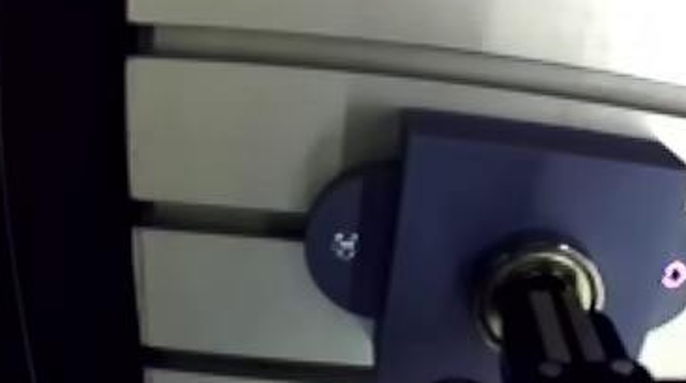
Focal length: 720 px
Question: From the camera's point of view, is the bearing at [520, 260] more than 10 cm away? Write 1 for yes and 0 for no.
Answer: 1

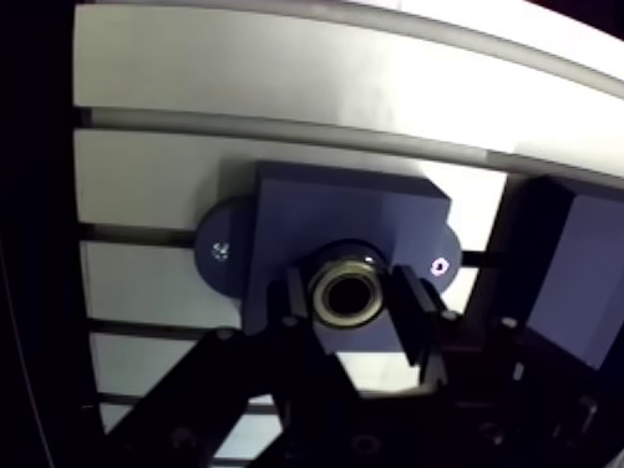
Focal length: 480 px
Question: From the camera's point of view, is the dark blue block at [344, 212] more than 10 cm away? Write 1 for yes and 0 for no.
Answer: 1

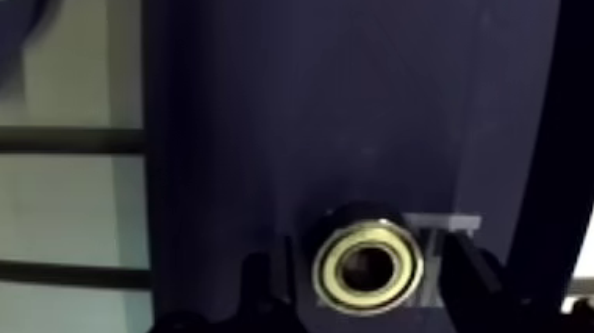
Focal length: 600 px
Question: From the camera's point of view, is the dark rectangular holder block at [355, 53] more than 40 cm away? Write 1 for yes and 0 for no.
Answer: 0

